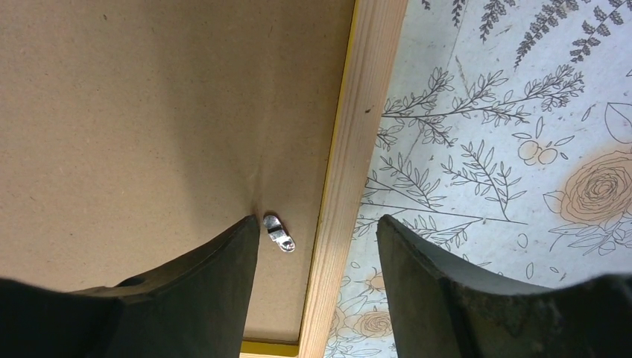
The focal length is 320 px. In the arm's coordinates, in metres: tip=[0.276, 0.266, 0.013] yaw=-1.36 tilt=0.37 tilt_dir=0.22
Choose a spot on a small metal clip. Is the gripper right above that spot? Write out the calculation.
Small metal clip: at (277, 234)
Spot straight below the gripper: (317, 219)
Error right in the image ~ -0.020 m
Error up in the image ~ -0.010 m
Image right, in the arm's axes = (cos(yaw), sin(yaw)) = (cos(-1.36), sin(-1.36)) = (0.209, -0.978)
Image up, in the arm's axes = (-sin(yaw), cos(yaw)) = (0.978, 0.209)
Move = error right * image right + error up * image up = -0.020 * (0.209, -0.978) + (-0.010) * (0.978, 0.209) = (-0.014, 0.017) m
Target = tip + move = (0.276, 0.266) + (-0.014, 0.017) = (0.262, 0.283) m
Length of the move = sqrt((-0.014)**2 + 0.017**2) = 0.022 m
Lined up (within 0.02 m)? 0.022 >= 0.02, so no
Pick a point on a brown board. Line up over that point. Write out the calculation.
Brown board: at (170, 96)
Spot straight below the gripper: (317, 219)
Error right in the image ~ -0.056 m
Error up in the image ~ 0.058 m
Image right, in the arm's axes = (cos(yaw), sin(yaw)) = (cos(-1.36), sin(-1.36)) = (0.209, -0.978)
Image up, in the arm's axes = (-sin(yaw), cos(yaw)) = (0.978, 0.209)
Move = error right * image right + error up * image up = -0.056 * (0.209, -0.978) + 0.058 * (0.978, 0.209) = (0.045, 0.067) m
Target = tip + move = (0.276, 0.266) + (0.045, 0.067) = (0.321, 0.333) m
Length of the move = sqrt(0.045**2 + 0.067**2) = 0.081 m
Lined up already (within 0.02 m)? 0.081 >= 0.02, so no
